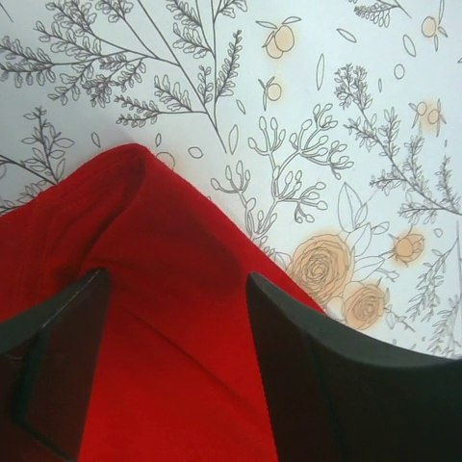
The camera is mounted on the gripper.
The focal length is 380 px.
- To get the floral cloth at <331, 122> over to the red cloth at <179, 392>, would it have to go right or left in the image?
(A) right
(B) left
- B
- In the displayed image, does the red cloth at <179, 392> lie down or up relative to the floral cloth at <331, 122>?
(A) down
(B) up
- A
- Is advancing the gripper 10 cm too little to take its fingertips up to the floral cloth at <331, 122>?
(A) Yes
(B) No
- B
